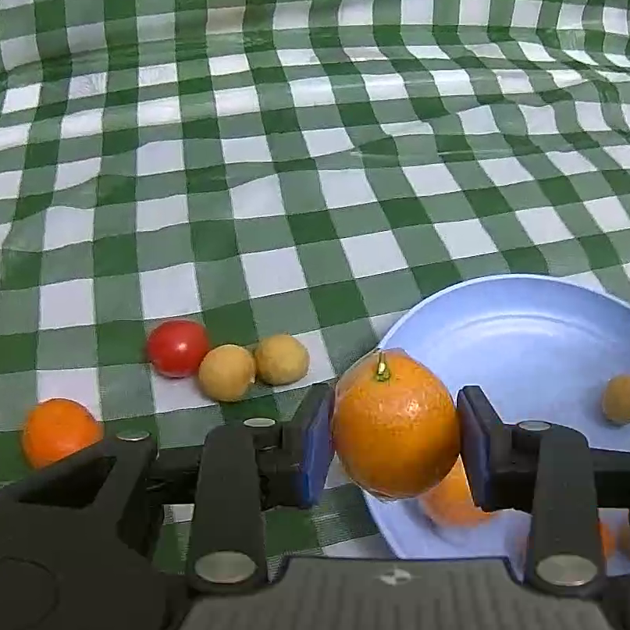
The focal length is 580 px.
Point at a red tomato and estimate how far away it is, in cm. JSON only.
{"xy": [178, 347], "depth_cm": 27.3}
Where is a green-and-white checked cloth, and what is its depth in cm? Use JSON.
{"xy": [336, 88], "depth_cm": 46.5}
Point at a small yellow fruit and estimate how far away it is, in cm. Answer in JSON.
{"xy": [624, 400], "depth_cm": 28.5}
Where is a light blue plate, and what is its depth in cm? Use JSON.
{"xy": [539, 338], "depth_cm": 32.5}
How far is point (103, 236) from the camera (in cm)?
32.7
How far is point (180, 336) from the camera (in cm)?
27.6
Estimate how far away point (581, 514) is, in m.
0.071
